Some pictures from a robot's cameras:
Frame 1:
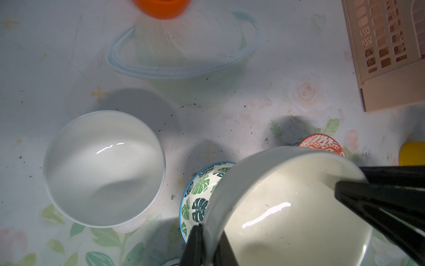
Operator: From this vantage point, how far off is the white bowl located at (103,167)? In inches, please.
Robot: 8.1
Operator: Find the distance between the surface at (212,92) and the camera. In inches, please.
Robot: 10.3
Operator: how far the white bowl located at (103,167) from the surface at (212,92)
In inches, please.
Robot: 7.8
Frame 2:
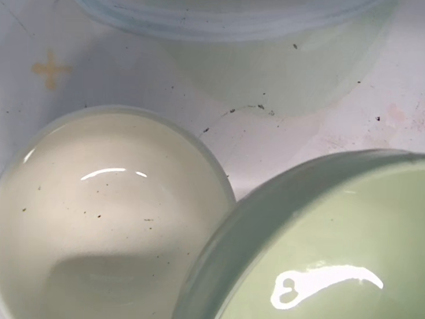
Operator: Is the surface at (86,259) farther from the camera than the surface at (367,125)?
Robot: No
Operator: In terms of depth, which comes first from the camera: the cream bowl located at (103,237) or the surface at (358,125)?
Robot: cream bowl located at (103,237)
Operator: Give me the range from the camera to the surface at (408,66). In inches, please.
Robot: 12.1
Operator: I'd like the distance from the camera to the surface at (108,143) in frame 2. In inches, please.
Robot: 8.0
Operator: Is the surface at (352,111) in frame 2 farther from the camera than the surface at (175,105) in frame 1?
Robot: Yes
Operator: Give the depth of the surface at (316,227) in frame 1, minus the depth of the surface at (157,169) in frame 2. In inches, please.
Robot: -3.9
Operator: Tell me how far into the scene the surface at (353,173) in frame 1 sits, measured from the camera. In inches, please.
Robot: 4.0
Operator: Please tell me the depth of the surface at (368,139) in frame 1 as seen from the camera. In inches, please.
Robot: 14.0
